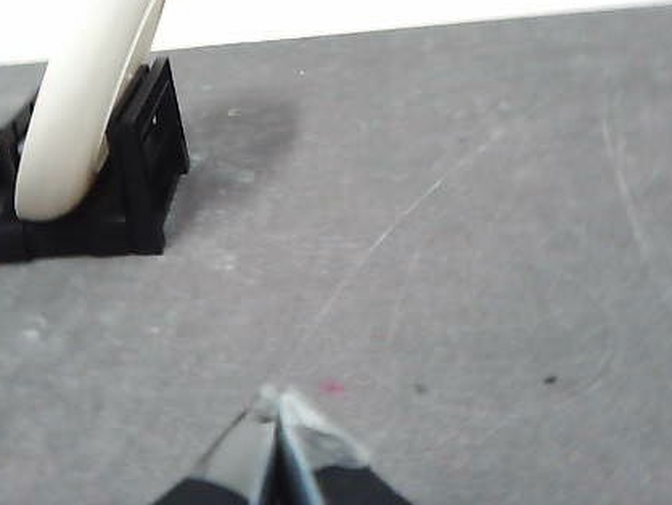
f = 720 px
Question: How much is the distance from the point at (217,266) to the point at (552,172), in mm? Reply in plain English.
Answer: Approximately 215 mm.

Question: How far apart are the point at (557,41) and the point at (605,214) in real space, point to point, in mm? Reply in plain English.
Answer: They're about 314 mm apart.

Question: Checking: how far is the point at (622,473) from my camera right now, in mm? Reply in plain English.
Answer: Approximately 265 mm.

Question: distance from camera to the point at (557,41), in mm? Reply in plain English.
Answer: 675 mm.

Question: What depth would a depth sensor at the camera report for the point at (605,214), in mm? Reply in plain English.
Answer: I'd say 415 mm.

